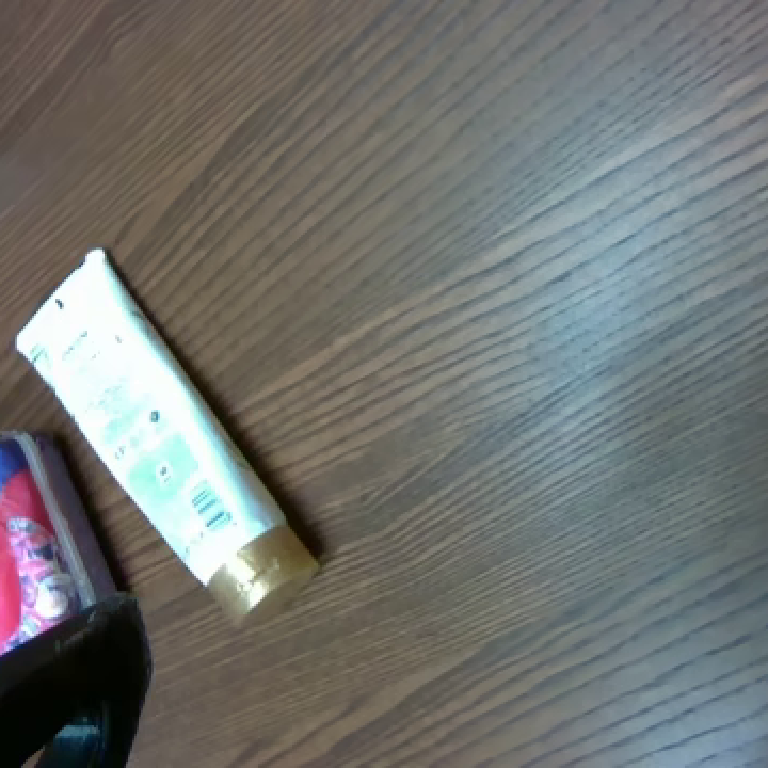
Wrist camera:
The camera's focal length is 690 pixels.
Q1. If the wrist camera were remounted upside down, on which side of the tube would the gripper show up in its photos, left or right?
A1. left

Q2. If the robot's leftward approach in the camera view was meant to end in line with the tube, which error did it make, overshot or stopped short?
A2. stopped short

